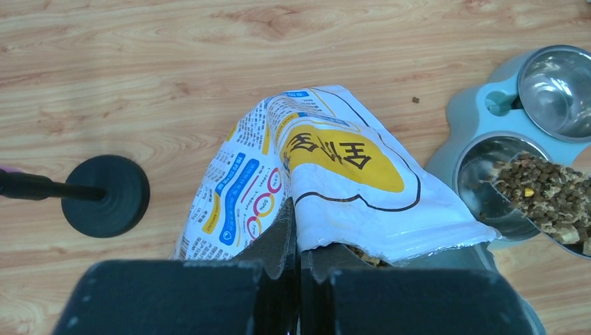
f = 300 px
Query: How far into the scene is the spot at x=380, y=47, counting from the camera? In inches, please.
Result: 17.4 inches
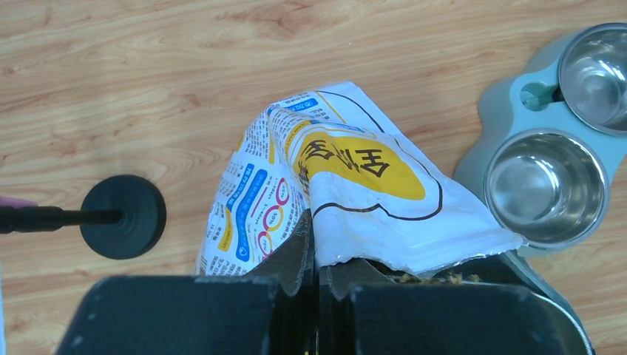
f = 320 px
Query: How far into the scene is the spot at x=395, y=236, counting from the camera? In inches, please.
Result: 4.8 inches
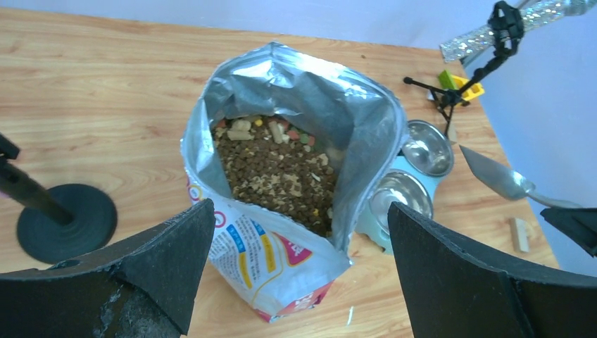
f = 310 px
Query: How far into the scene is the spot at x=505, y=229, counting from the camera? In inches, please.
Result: 26.6 inches
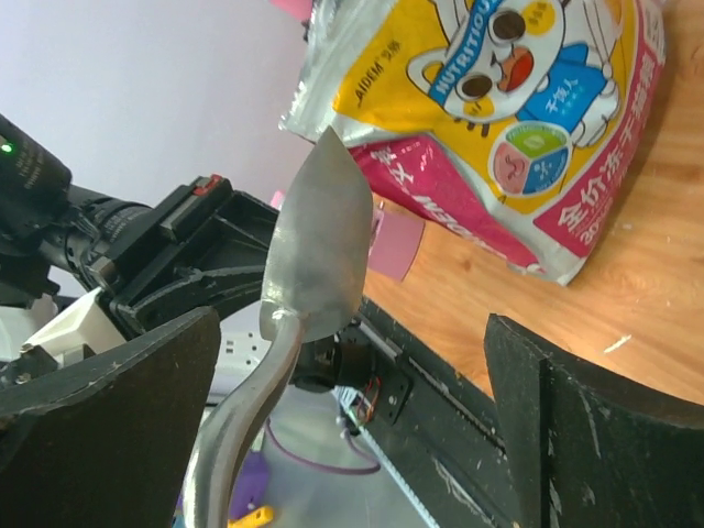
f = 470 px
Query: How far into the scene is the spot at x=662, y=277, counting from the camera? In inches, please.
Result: 14.8 inches
